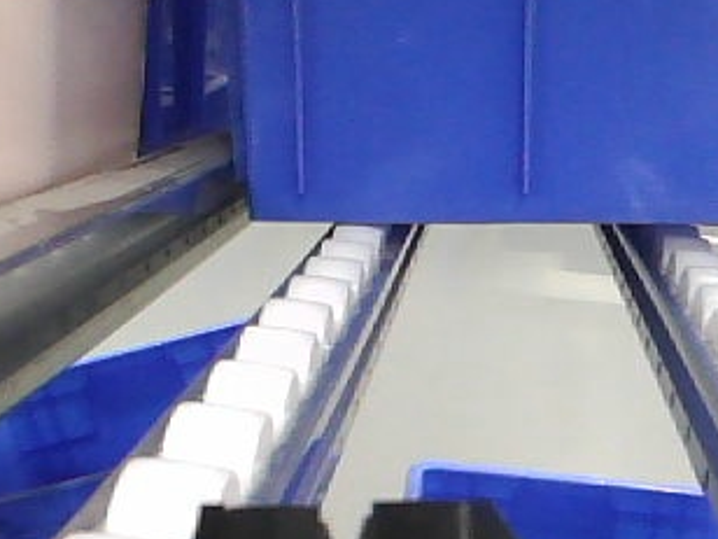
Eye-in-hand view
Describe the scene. A roller rack with rows of white rollers set in metal rails runs away from the camera. A big blue plastic container sits across the rails at the top, and more blue plastic containers are partly visible below. Dark gripper tips show at the bottom edge.
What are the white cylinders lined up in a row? Rollers on a rail
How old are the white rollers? The photo can't show how old the rollers are.
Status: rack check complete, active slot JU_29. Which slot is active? The active slot is JU_29.
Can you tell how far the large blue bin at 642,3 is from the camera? It's roughly 484 mm from the lens.
